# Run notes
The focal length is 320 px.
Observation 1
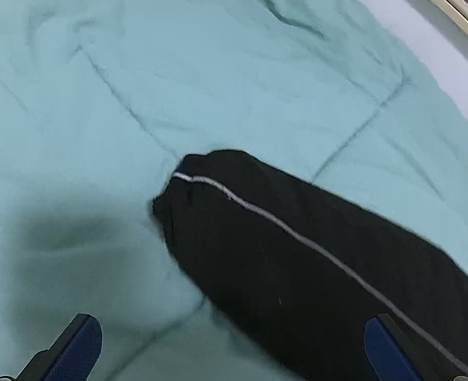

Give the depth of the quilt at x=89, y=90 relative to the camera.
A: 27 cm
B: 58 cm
A
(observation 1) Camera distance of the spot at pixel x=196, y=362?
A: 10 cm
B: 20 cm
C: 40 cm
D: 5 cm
B
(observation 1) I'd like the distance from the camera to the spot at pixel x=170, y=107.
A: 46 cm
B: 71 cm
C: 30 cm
C
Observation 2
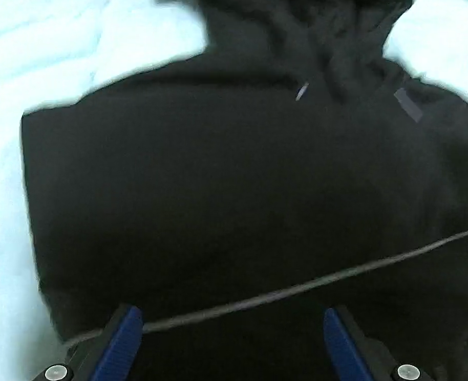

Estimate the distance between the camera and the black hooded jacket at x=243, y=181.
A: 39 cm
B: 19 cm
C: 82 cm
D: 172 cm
B
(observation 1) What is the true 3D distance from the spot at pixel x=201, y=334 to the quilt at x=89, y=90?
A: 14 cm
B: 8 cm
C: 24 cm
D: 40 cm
C
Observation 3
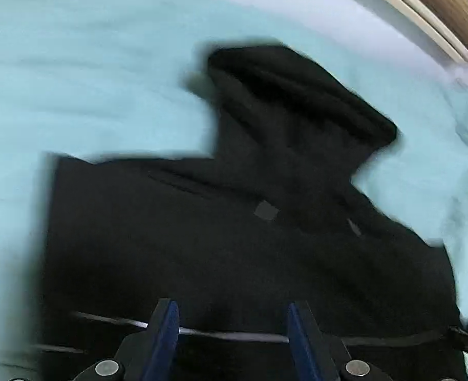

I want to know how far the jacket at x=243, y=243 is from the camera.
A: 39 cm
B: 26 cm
B
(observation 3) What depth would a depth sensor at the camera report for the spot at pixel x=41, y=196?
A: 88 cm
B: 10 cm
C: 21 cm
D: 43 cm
C
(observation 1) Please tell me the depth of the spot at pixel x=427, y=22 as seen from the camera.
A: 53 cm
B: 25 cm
A
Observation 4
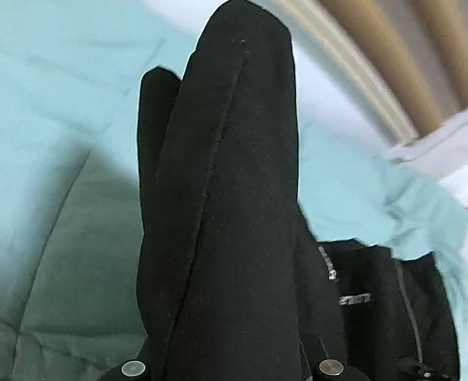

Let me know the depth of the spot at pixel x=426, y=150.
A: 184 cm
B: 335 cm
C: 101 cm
C
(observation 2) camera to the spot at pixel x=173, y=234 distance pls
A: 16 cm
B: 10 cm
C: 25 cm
A
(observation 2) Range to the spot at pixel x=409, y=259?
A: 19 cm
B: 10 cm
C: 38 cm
A
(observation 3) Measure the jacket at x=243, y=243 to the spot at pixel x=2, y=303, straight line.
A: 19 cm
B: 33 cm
A
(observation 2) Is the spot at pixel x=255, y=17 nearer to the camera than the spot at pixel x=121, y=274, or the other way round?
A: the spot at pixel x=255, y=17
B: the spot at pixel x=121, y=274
B
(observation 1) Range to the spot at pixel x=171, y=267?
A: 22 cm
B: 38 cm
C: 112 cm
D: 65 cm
A
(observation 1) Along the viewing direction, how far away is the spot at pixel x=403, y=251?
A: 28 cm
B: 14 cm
A
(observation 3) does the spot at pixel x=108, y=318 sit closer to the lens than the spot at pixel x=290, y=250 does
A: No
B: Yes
B
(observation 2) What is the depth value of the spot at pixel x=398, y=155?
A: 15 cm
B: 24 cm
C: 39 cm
B
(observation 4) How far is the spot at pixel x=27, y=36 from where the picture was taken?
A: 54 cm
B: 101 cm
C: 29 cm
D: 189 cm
C
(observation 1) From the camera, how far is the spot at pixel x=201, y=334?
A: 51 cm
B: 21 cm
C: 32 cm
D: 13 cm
B
